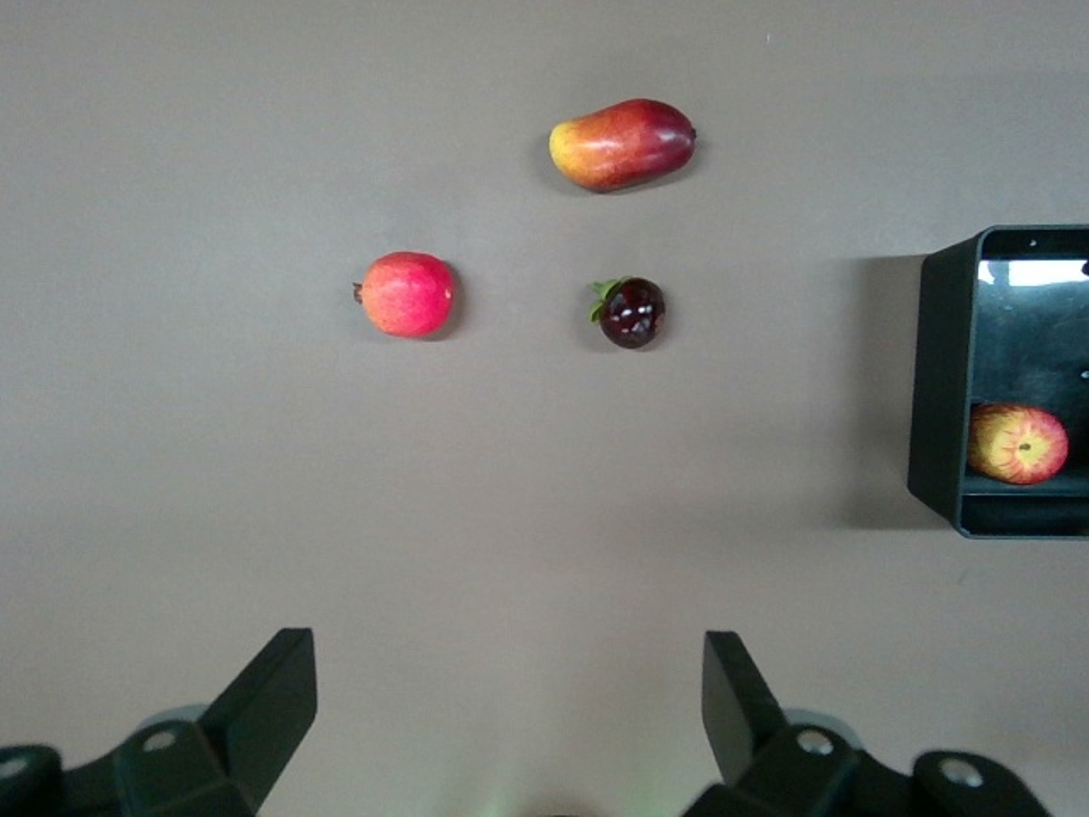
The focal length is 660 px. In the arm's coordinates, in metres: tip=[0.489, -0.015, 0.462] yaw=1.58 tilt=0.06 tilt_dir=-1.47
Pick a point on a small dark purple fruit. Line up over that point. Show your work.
Small dark purple fruit: at (630, 310)
Going straight down, the gripper lands at: (570, 434)
Error right in the picture ≈ 0.054 m
Error up in the picture ≈ 0.112 m
Picture right, in the arm's axes = (cos(yaw), sin(yaw)) = (cos(1.58), sin(1.58)) = (-0.009, 1.000)
Picture up, in the arm's axes = (-sin(yaw), cos(yaw)) = (-1.000, -0.009)
Move = error right · picture right + error up · picture up = 0.054 · (-0.009, 1.000) + 0.112 · (-1.000, -0.009) = (-0.112, 0.053) m
Target = tip + move = (0.489, -0.015) + (-0.112, 0.053) = (0.377, 0.038) m
Length of the move = √((-0.112)² + 0.053²) = 0.124 m
Lined up before the move (within 0.02 m)? 0.124 ≥ 0.02, so no
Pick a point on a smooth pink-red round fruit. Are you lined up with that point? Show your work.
Smooth pink-red round fruit: at (405, 290)
Going straight down, the gripper lands at: (570, 434)
Error right in the picture ≈ -0.135 m
Error up in the picture ≈ 0.133 m
Picture right, in the arm's axes = (cos(yaw), sin(yaw)) = (cos(1.58), sin(1.58)) = (-0.009, 1.000)
Picture up, in the arm's axes = (-sin(yaw), cos(yaw)) = (-1.000, -0.009)
Move = error right · picture right + error up · picture up = -0.135 · (-0.009, 1.000) + 0.133 · (-1.000, -0.009) = (-0.132, -0.136) m
Target = tip + move = (0.489, -0.015) + (-0.132, -0.136) = (0.357, -0.151) m
Length of the move = √((-0.132)² + (-0.136)²) = 0.190 m
Lined up (within 0.02 m)? 0.190 ≥ 0.02, so no
